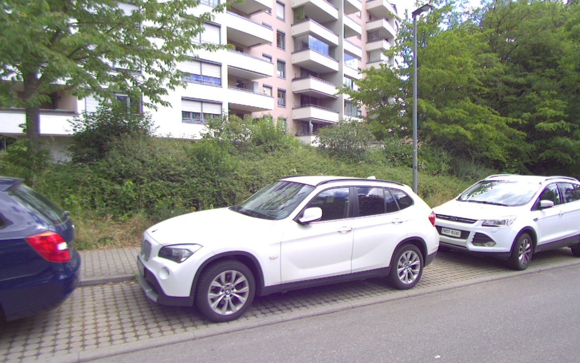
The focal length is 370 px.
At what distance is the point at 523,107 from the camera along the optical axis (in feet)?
58.2

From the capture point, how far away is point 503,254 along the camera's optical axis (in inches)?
259

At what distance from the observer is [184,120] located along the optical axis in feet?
84.0

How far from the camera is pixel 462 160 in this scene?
51.6 feet

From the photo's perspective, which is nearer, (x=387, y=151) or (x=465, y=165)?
(x=387, y=151)

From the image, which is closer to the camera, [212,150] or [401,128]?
[212,150]

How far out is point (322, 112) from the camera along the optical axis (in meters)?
38.8

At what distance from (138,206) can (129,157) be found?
106 cm

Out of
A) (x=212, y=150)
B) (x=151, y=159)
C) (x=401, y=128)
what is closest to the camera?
(x=151, y=159)

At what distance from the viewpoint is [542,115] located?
1729 centimetres

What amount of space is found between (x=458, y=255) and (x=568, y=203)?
2608mm

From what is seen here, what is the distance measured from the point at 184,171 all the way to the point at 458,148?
13674mm

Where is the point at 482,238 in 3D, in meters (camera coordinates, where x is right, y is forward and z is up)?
(3.44, 6.55, -0.98)

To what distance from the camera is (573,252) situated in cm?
810

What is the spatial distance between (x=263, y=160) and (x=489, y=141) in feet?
35.6

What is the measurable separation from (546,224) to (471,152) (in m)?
10.2

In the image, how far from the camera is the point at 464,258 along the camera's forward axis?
730 centimetres

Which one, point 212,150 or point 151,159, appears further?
point 212,150

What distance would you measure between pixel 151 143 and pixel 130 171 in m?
1.05

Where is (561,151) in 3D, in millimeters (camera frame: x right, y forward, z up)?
(11402, 15429, 1209)

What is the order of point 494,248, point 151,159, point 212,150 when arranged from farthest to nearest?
1. point 212,150
2. point 151,159
3. point 494,248

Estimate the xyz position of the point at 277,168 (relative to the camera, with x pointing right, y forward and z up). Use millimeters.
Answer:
(-350, 10022, 348)

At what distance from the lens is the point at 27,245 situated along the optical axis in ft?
10.5
